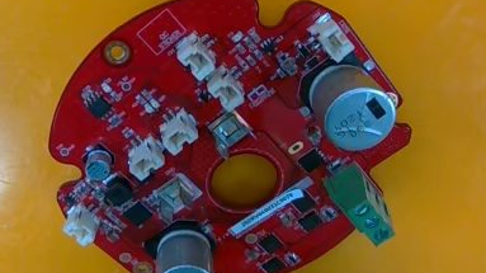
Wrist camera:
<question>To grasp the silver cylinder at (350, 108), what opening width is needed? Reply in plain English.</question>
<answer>The real-world width of the silver cylinder at (350, 108) is close to 2.0 centimetres.</answer>
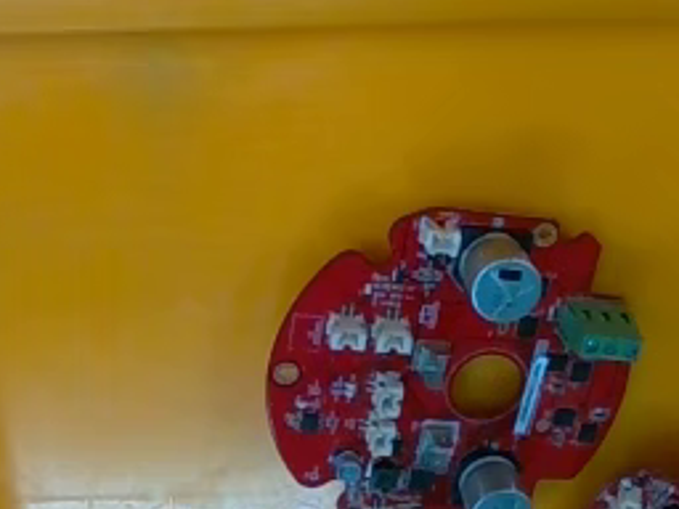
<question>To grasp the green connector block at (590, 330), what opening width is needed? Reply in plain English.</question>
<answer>The real-world width of the green connector block at (590, 330) is close to 1.9 centimetres.</answer>
